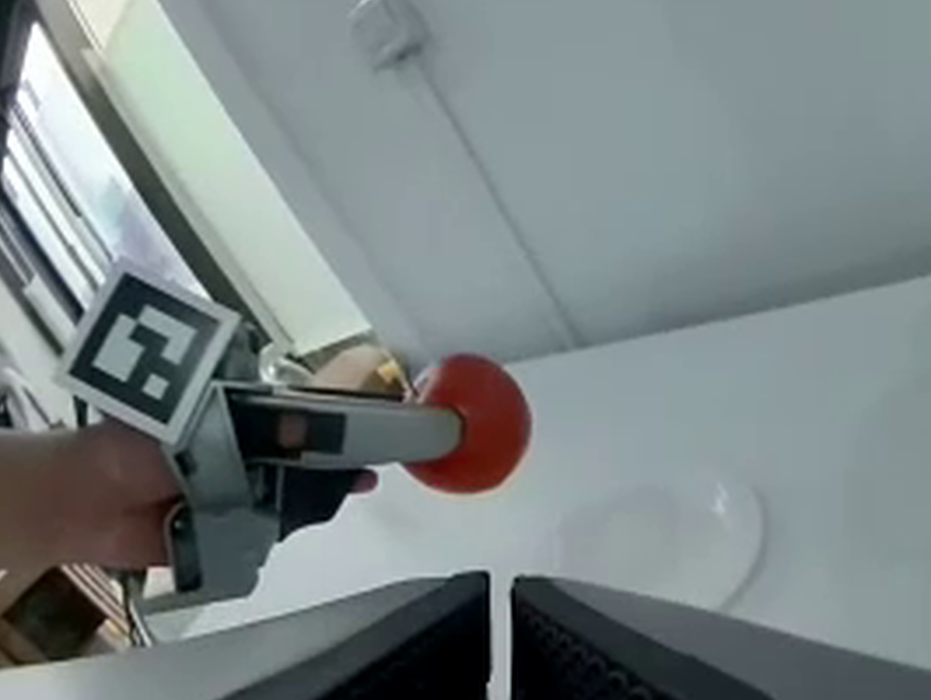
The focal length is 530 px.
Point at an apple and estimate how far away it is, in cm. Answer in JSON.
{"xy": [474, 421], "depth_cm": 28.3}
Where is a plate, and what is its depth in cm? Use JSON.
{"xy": [659, 533], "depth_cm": 36.0}
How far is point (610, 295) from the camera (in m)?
0.727
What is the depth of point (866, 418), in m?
0.337
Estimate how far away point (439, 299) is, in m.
0.856
